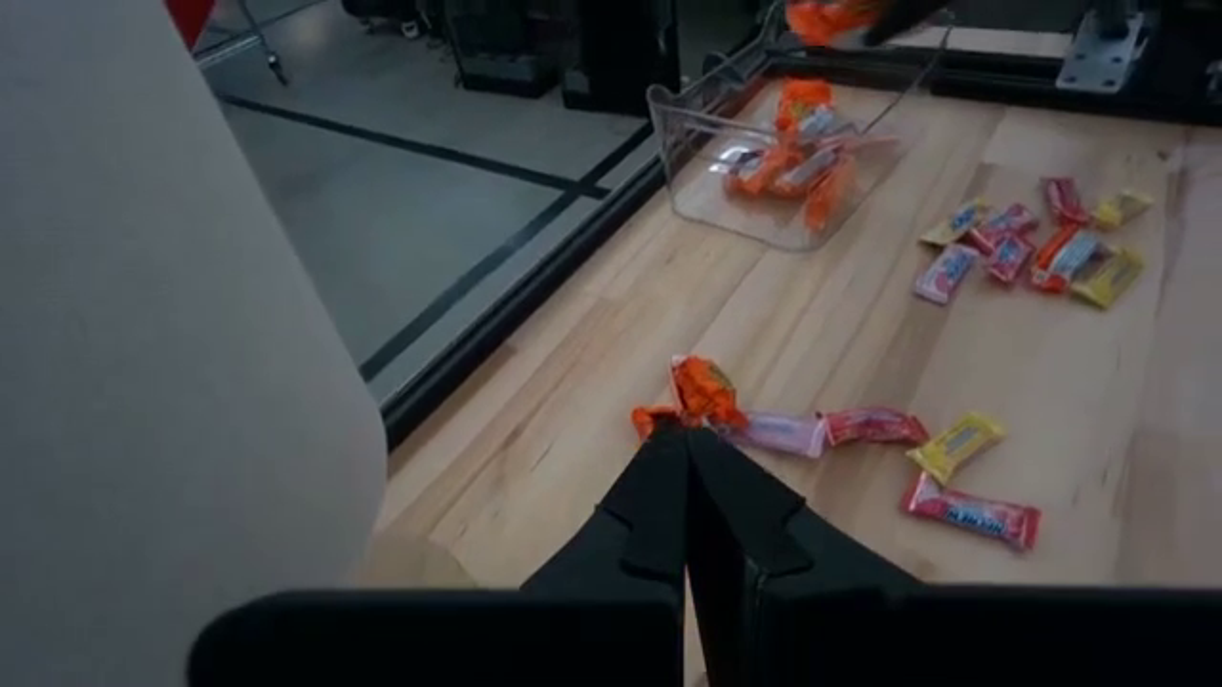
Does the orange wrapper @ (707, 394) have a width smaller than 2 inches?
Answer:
Yep.
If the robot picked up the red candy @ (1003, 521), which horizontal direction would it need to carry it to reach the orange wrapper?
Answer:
Left.
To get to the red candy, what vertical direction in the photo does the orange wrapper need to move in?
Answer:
Down.
